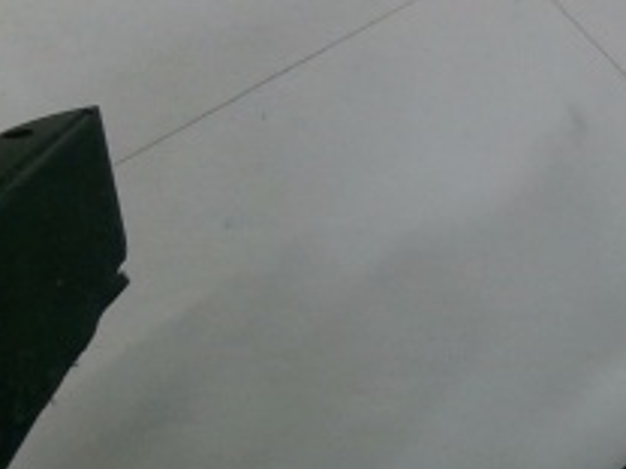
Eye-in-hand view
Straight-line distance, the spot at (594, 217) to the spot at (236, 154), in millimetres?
79 mm
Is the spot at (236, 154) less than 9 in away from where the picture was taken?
Yes
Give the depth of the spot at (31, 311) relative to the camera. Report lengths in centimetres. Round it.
7 cm
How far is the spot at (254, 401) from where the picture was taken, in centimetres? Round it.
12 cm
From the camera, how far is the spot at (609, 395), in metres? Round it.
0.12 m
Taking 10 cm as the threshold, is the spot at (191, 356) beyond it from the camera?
Yes
